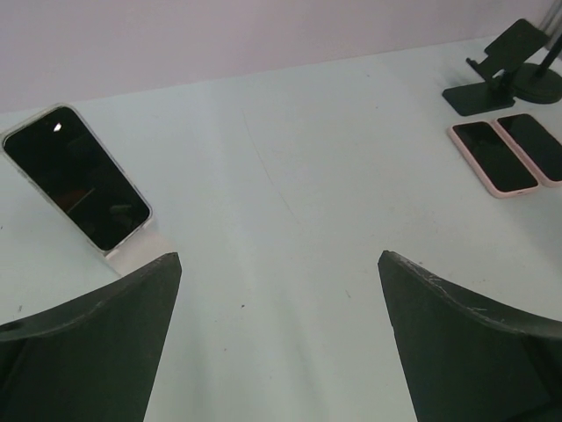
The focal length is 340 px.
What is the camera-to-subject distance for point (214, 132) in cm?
55.9

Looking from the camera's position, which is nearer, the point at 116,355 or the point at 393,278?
the point at 116,355

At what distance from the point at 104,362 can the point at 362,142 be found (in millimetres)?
517

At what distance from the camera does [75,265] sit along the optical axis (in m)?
0.42

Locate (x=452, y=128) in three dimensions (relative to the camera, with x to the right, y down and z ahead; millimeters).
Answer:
(278, -140, 562)

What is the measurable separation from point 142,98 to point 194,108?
99mm

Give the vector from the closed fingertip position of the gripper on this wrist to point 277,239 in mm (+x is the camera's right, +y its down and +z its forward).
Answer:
(-7, 16, 296)

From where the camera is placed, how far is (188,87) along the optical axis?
624mm

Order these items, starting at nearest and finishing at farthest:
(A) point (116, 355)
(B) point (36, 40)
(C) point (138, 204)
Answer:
(A) point (116, 355) → (C) point (138, 204) → (B) point (36, 40)

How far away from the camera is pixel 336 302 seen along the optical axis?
1.309ft

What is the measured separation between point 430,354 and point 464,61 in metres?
0.76

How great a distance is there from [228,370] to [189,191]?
0.25 meters

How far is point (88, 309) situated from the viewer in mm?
88

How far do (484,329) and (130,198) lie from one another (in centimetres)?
38.0

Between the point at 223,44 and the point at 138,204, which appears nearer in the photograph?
the point at 138,204

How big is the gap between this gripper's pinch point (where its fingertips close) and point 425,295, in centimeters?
6.5

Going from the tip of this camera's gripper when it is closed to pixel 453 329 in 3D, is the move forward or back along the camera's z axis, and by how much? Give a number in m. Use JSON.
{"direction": "back", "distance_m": 0.063}

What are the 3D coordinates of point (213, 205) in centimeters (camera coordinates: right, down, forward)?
(-9.7, -1.2, 47.5)

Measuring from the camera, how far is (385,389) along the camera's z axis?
0.35 m

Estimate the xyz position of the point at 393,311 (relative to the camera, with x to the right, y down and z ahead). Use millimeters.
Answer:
(43, 38, 133)

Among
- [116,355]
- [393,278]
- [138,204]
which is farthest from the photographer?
[138,204]

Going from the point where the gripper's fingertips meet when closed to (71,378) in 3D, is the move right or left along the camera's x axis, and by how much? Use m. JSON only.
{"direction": "left", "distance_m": 0.045}

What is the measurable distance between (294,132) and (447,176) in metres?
0.25

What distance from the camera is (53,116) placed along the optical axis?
320mm

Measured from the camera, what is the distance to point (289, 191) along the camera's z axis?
1.615 feet

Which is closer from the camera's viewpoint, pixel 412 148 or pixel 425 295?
pixel 425 295

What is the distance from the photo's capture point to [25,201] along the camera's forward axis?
47.3cm
